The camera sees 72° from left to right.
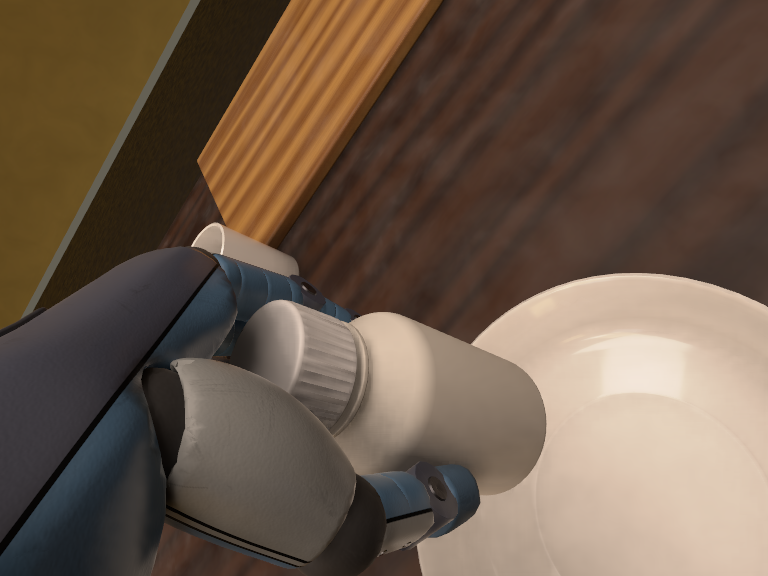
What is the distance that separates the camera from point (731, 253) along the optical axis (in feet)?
0.920

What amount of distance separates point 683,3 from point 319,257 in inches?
14.57

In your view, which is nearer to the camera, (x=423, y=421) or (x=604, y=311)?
(x=423, y=421)

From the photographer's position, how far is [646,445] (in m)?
0.274

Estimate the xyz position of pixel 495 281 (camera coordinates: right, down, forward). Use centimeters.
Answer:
(8.1, -0.5, 38.4)

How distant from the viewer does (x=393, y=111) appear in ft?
1.772

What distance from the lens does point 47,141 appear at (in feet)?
17.223

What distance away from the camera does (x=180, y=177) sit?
3709mm

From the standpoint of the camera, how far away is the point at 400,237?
472mm

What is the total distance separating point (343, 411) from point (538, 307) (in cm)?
20.0

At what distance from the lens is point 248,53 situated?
138.28 inches

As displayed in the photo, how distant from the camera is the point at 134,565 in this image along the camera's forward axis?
0.063 m

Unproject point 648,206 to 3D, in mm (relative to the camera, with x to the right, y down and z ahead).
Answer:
(161, -50, 320)

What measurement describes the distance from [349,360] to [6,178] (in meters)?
6.491

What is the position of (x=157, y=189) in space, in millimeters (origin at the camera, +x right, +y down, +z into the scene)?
(-1719, -747, 3996)

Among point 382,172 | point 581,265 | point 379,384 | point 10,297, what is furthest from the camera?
point 10,297

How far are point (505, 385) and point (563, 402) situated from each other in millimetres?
181

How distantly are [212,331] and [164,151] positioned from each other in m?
4.547

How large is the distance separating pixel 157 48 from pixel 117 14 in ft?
1.395

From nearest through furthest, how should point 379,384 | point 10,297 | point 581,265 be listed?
point 379,384 → point 581,265 → point 10,297

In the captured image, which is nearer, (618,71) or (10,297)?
(618,71)

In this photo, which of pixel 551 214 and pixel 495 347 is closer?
pixel 495 347

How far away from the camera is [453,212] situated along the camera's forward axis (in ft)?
1.428
